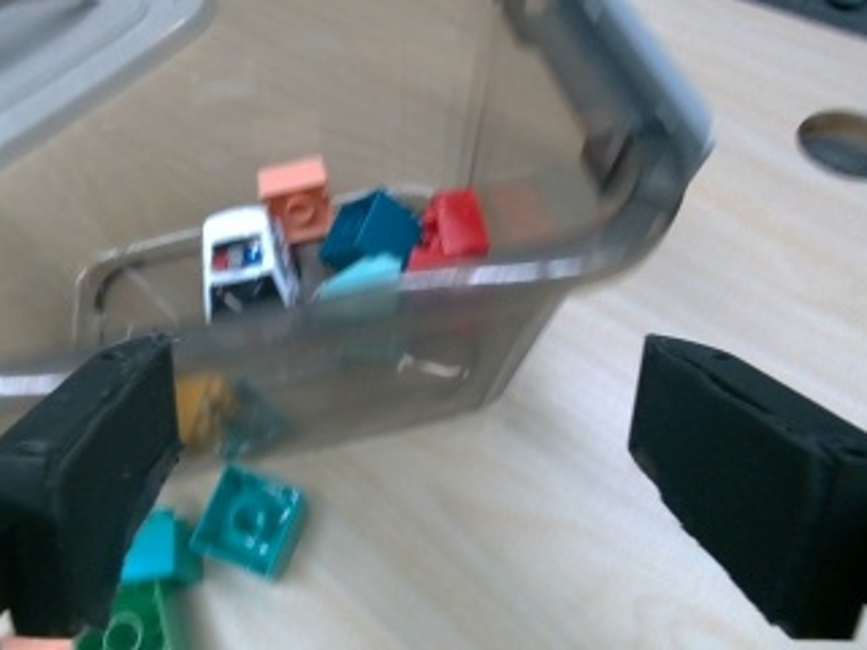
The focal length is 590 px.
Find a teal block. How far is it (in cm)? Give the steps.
Pixel: (253, 518)
Edge pixels: (210, 505), (296, 538)
Span in the image = √((296 - 210)² + (538 - 505)²) = 92 px
Actual span ≈ 3.4 cm
Depth = focal length · actual span / span in the image = 590 · 3.4 / 92 = 21.8 cm
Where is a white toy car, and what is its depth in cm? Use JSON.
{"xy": [247, 274], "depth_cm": 23.9}
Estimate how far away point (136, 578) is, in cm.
19.8
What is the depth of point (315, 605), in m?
0.216
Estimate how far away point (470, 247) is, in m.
0.246
